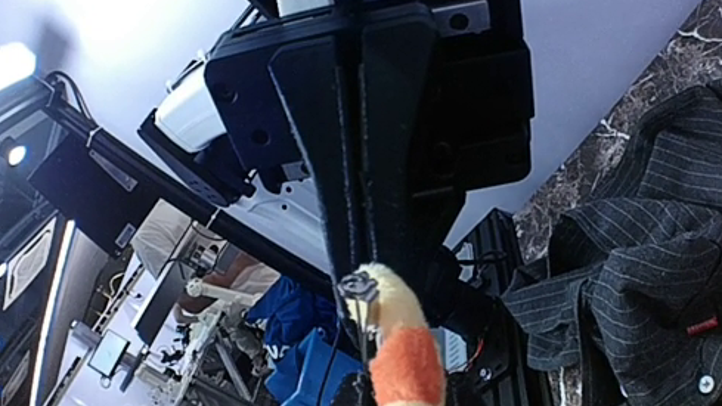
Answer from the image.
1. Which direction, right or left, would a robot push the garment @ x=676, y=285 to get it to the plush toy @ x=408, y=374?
left
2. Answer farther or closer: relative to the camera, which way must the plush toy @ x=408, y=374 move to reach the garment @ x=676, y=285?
farther
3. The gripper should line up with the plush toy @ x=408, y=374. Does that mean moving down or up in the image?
up
